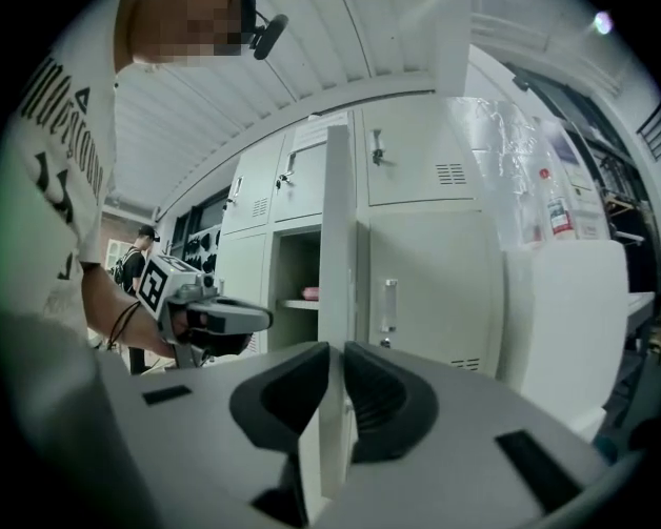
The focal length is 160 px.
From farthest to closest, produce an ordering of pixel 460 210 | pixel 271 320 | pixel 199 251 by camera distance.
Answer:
1. pixel 199 251
2. pixel 460 210
3. pixel 271 320

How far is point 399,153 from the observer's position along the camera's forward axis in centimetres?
34.2

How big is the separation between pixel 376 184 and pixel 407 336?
0.353 m

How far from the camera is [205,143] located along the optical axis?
4.639ft

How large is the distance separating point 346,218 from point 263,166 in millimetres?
616

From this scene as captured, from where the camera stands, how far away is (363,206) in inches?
14.25

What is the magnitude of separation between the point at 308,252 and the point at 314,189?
0.279 metres

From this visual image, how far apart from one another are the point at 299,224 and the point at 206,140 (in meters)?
2.261

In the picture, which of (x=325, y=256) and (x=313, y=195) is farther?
(x=313, y=195)

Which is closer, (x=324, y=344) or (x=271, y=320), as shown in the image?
(x=324, y=344)

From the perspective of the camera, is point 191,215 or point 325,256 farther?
point 191,215

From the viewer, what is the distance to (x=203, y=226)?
230.5 centimetres

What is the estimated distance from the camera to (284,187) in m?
0.472

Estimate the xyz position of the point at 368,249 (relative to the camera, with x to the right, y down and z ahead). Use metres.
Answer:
(0.085, -0.033, 0.342)

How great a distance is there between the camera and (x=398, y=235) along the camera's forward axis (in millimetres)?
322

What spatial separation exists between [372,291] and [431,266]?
5.22 inches

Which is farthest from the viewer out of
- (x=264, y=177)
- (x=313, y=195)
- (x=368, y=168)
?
(x=264, y=177)

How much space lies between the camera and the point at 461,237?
27.1 centimetres

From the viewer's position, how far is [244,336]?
8.16 inches

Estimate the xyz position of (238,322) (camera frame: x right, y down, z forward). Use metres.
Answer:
(-0.110, 0.070, 0.170)

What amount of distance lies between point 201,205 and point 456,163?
3.515 meters

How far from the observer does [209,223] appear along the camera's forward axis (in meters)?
2.206

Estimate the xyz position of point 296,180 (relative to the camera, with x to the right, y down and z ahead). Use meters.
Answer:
(-0.109, -0.264, 0.457)
